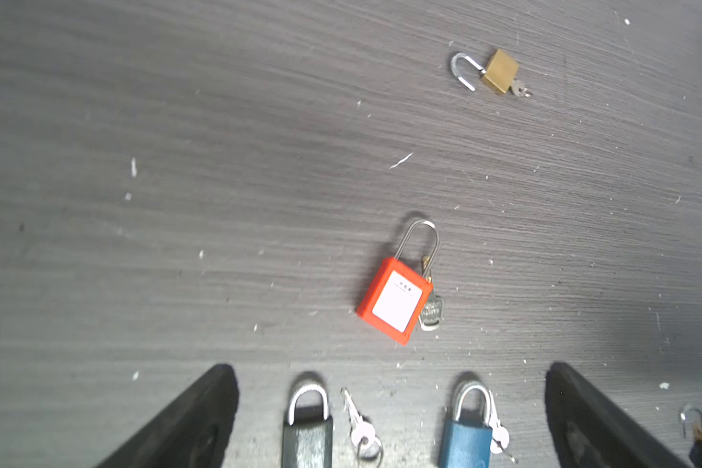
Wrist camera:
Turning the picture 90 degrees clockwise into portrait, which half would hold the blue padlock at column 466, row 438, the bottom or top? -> Bottom
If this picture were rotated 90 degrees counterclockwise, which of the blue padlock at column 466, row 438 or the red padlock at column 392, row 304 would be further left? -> The red padlock
